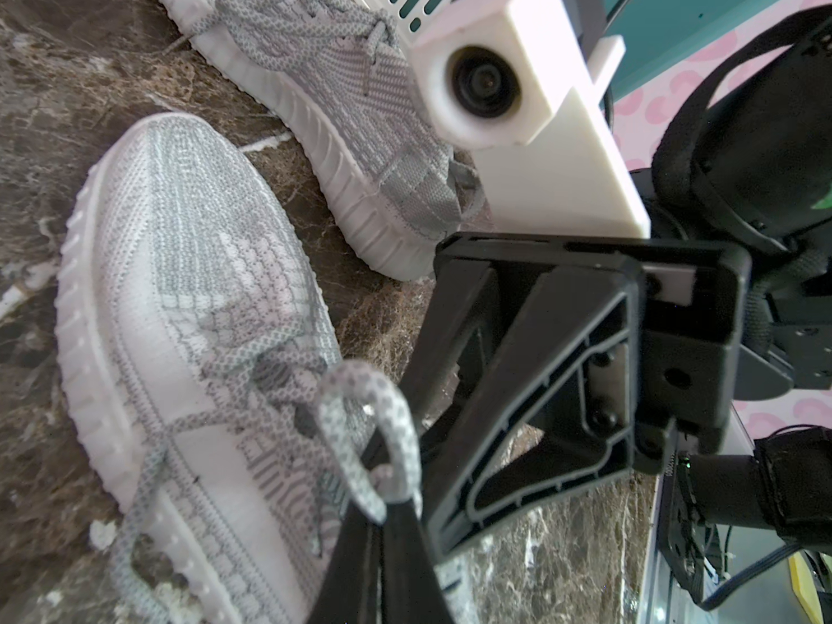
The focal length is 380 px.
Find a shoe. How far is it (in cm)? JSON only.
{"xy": [301, 47], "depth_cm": 17.3}
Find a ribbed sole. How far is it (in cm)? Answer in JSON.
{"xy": [394, 251], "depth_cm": 20.6}
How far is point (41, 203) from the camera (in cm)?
13.9
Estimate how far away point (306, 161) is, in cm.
22.1
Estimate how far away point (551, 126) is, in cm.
10.0
